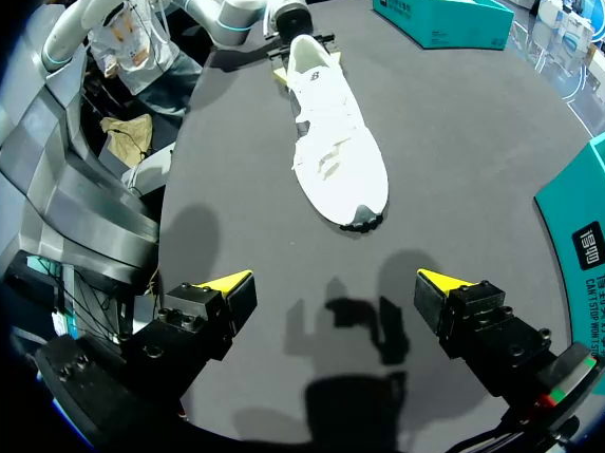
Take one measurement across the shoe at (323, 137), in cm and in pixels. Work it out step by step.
Physical size: about 9.3 cm
Edges: (295, 151), (362, 119)
Apparent size = sqrt((362 - 295)^2 + (151 - 119)^2) = 74 px
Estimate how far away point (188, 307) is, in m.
0.061
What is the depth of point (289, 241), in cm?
27.2
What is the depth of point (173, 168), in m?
0.373
